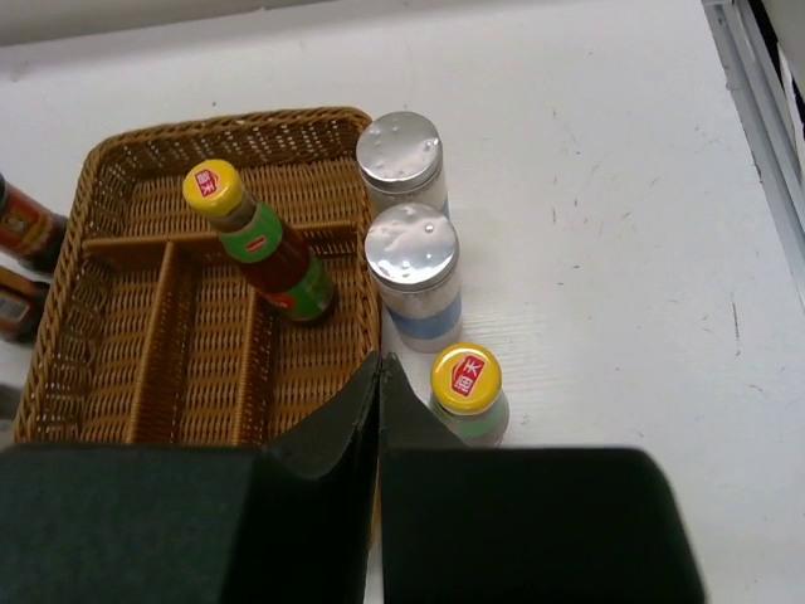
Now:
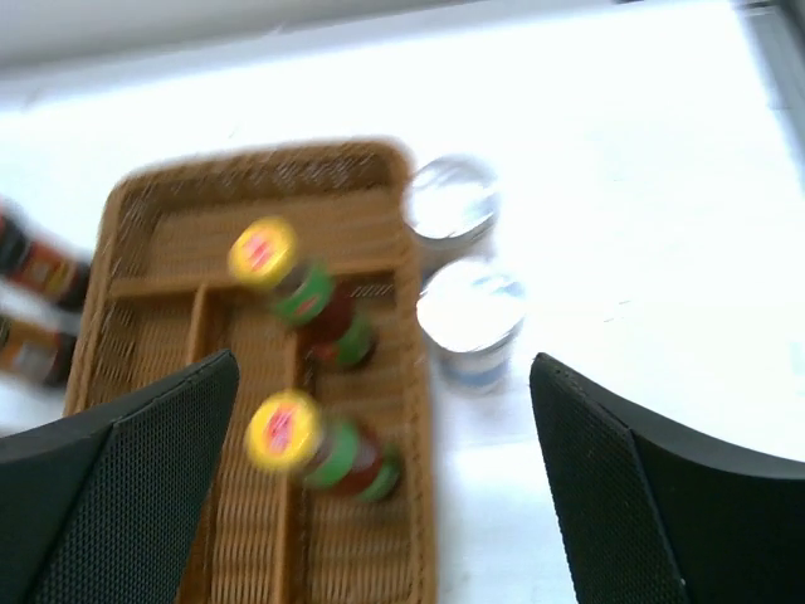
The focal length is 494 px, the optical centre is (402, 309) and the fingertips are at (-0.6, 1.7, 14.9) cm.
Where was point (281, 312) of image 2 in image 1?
[230, 249]
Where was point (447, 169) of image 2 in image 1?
[400, 119]
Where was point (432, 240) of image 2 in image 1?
[380, 183]
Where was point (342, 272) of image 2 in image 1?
[306, 228]
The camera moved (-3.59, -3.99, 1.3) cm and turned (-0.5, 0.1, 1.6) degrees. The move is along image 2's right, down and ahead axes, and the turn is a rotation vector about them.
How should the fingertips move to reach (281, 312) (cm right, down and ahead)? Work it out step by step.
In image 1: (230, 249)
Lens distortion: small
With the camera's turn undone = (230, 249) rotated by (0.5, -0.1, -1.6) degrees = (227, 249)
Disparity in y = 249 - 312 = -63 px
Pixels from centre = 249 - 309 = -60 px
Depth = (focal length × move down - pixels from centre × move ahead) / disparity = (494 × (-3.99) - (-60) × 1.3) / (-63) = (-1971.06 - (-78)) / (-63) = -1893.06 / (-63) = 30.0 cm
Right of the camera = (x - centre x) × depth / focal length = (281 - 402) × 30.0 / 494 = -7.3 cm
Down from the camera = (y - centre y) × depth / focal length = (312 - 309) × 30.0 / 494 = 0.2 cm
Offset = (right, down, depth) - fingertips = (-7.3, 0.2, 30.0) - (-0.6, 1.7, 14.9) = (-6.7, -1.5, 15.1) cm
If I closed now, would that point be between the fingertips? no
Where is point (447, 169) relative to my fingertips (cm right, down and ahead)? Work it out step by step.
In image 1: (400, 119)
Lens distortion: small
With the camera's turn undone = (400, 119) rotated by (0.5, -0.1, -1.6) degrees = (394, 114)
Disparity in y = 114 - 169 = -55 px
Pixels from centre = 114 - 309 = -195 px
Depth = (focal length × move down - pixels from centre × move ahead) / disparity = (494 × (-3.99) - (-195) × 1.3) / (-55) = (-1971.06 - (-253.5)) / (-55) = -1717.56 / (-55) = 31.2 cm
Right of the camera = (x - centre x) × depth / focal length = (447 - 402) × 31.2 / 494 = 2.8 cm
Down from the camera = (y - centre y) × depth / focal length = (169 - 309) × 31.2 / 494 = -8.8 cm
Offset = (right, down, depth) - fingertips = (2.8, -8.8, 31.2) - (-0.6, 1.7, 14.9) = (3.4, -10.5, 16.3) cm
If I closed now, would that point be between the fingertips? no
